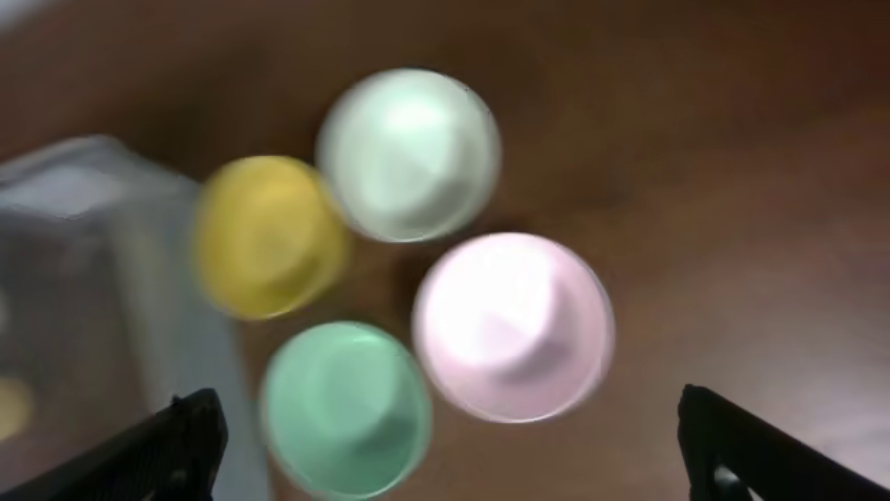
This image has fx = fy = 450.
Determine whether the pink bowl at pixel x=515, y=322 is within 5 in of the end-effector fingertips. Reply YES or NO. Answer: NO
Looking at the image, how far left or right of the fingertips is the cup at pixel x=348, y=409? Report lengths in inches. Answer: 3 in to the left
How far apart are the jaw tips and the yellow bowl at pixel x=270, y=230? Report lengths in inches. Answer: 13 in
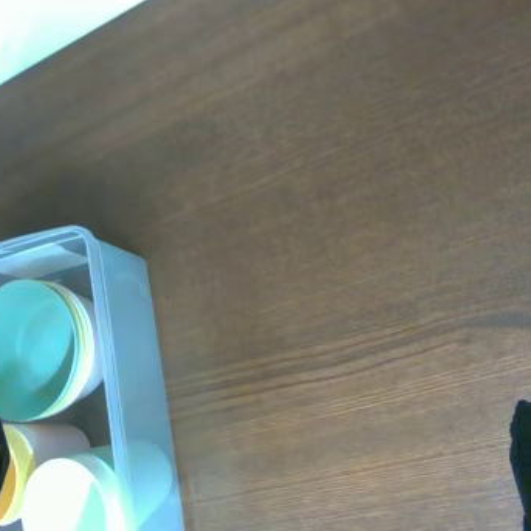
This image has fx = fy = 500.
Determine whether the cup at pixel x=39, y=443 is within 7 in of the end-effector fingertips. Reply YES or NO. Answer: NO
